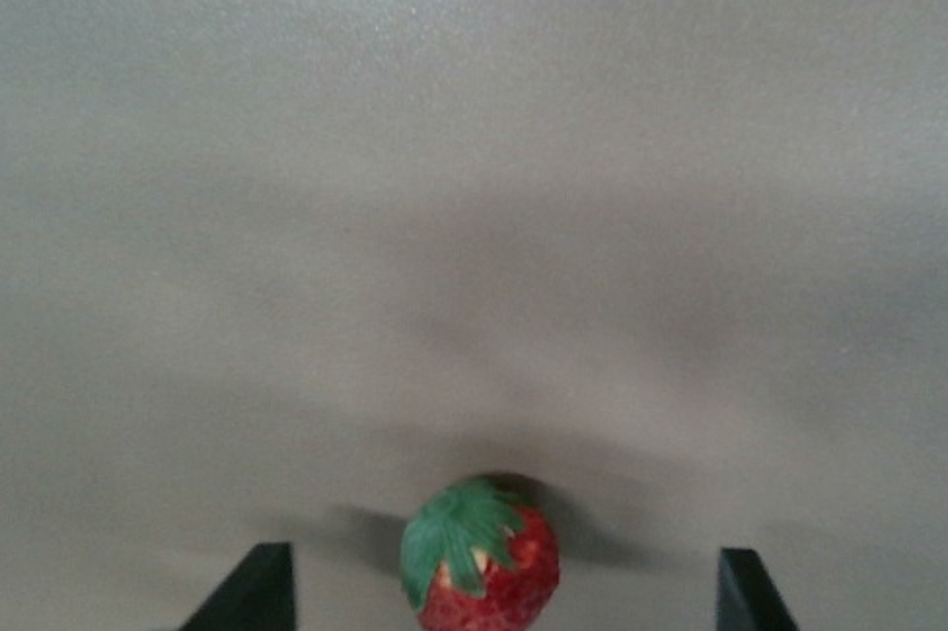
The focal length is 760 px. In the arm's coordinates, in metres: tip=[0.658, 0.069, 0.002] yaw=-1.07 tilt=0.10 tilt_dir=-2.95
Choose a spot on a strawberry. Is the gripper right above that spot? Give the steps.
Strawberry: at (477, 546)
Going straight down, the gripper lands at: (514, 565)
Gap right in the picture ≈ -0.006 m
Gap up in the picture ≈ 0.015 m
Picture right, in the arm's axes = (cos(yaw), sin(yaw)) = (cos(-1.07), sin(-1.07)) = (0.480, -0.877)
Picture up, in the arm's axes = (-sin(yaw), cos(yaw)) = (0.877, 0.480)
Move = gap right × picture right + gap up × picture up = -0.006 × (0.480, -0.877) + 0.015 × (0.877, 0.480) = (0.010, 0.012) m
New position = tip + move = (0.658, 0.069) + (0.010, 0.012) = (0.668, 0.081) m
Distance to move = √(0.010² + 0.012²) = 0.016 m
Lined up (within 0.02 m)? 0.016 < 0.02, so yes
